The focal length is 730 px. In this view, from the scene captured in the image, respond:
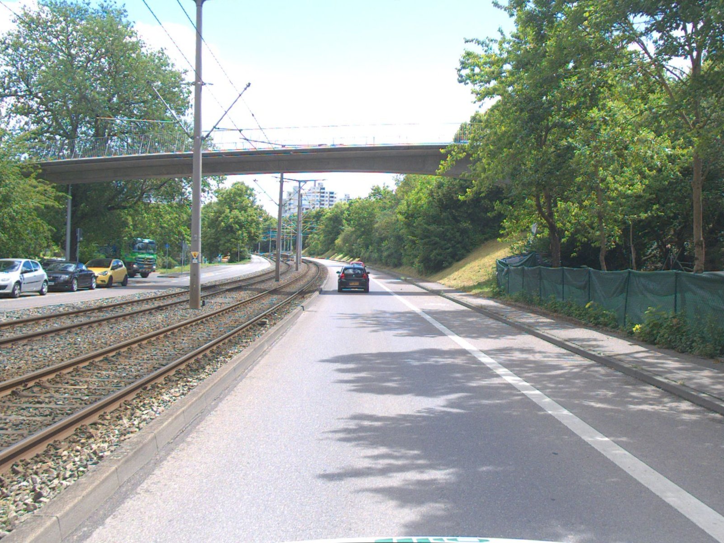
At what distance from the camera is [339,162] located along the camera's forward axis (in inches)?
1634

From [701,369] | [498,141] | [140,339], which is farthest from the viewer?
[498,141]

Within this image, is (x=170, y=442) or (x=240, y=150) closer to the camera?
(x=170, y=442)

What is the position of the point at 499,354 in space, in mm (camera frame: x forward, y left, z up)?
(13333, -2534, -1462)

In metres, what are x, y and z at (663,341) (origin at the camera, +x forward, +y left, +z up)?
(13.34, -5.59, -1.24)

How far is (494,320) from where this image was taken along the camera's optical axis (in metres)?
22.0

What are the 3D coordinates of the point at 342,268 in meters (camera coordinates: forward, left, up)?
(39.16, 1.05, 0.17)

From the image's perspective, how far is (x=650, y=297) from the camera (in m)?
15.2

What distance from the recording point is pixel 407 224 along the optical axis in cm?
6896

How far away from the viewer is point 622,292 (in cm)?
1665

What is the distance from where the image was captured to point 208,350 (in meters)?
13.4

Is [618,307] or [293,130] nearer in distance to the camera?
[618,307]

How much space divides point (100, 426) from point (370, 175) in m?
35.9

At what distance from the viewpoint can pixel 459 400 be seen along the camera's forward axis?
345 inches

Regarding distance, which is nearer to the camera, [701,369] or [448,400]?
[448,400]

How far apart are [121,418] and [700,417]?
6.23 metres

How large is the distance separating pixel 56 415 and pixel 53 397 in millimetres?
1357

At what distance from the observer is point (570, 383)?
10.1 meters

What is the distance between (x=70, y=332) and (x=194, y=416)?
1027 cm

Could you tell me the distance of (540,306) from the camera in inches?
947

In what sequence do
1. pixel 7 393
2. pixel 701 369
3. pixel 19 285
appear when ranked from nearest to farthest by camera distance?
pixel 7 393, pixel 701 369, pixel 19 285

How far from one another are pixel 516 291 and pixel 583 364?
16537mm

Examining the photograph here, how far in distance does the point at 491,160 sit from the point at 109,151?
3243 cm
